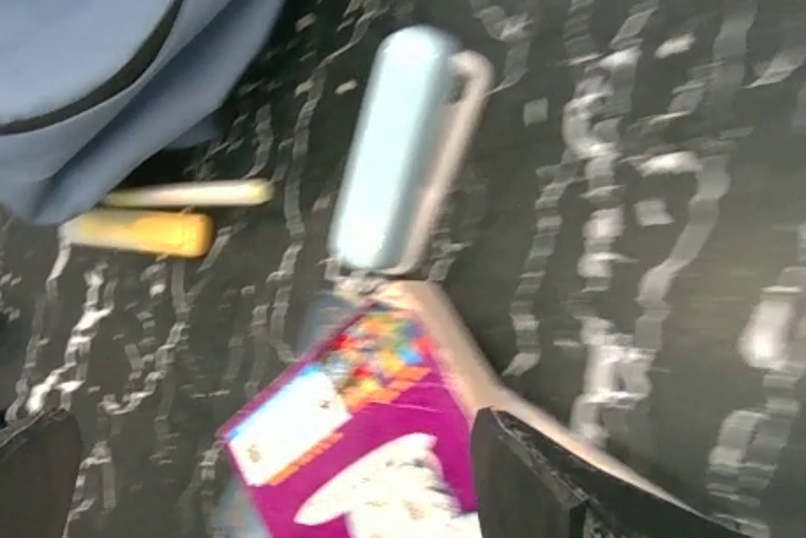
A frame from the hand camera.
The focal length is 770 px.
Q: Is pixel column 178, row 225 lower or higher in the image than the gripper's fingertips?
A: Higher
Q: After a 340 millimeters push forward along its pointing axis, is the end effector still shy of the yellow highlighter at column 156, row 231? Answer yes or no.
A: No
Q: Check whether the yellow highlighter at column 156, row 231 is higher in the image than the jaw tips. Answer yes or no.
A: Yes
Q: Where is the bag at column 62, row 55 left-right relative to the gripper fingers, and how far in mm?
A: Left: 103 millimeters
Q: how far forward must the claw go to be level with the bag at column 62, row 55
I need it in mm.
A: Roughly 245 millimeters
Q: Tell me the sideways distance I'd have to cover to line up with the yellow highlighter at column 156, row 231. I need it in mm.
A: Left: 77 millimeters
